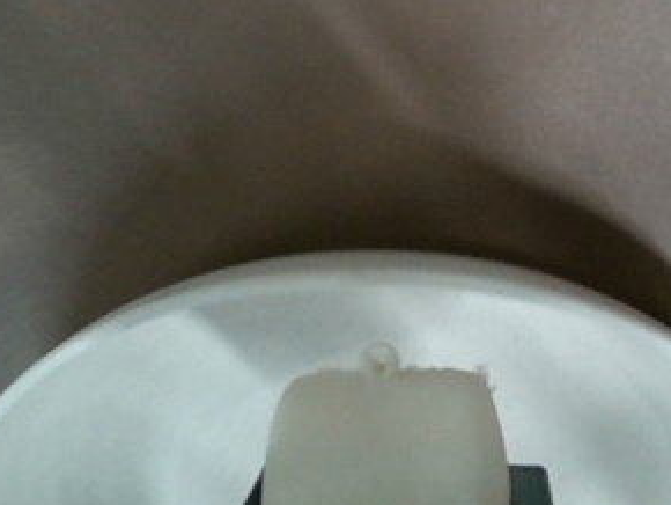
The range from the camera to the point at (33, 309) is 8.2 inches.
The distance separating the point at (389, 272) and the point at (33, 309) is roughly 3.3 inches.
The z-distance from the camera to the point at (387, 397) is 5.4 inches.
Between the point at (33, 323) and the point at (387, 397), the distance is 4.1 inches.
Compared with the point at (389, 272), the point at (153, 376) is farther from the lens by 1.4 inches.
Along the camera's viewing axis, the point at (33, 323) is 8.3 inches out.
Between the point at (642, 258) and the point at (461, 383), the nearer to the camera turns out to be the point at (461, 383).
